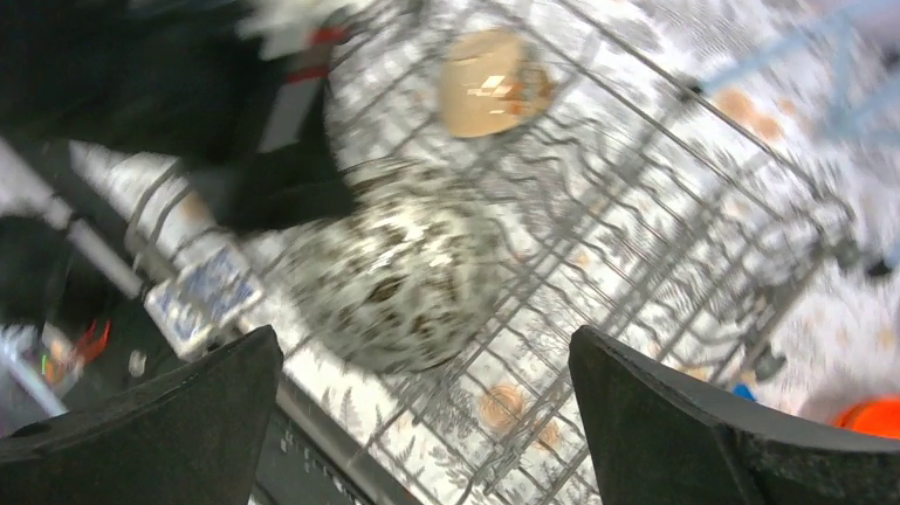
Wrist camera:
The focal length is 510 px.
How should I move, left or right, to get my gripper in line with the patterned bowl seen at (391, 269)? left
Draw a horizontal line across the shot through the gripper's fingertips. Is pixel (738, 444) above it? no
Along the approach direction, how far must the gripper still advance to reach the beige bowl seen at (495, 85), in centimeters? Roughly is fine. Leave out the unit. 33
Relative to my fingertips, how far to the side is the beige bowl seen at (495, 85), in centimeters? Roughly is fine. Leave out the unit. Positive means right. 6
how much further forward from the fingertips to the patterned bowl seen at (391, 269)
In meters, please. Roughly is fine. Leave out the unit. 0.11
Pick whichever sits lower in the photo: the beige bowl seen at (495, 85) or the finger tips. the finger tips
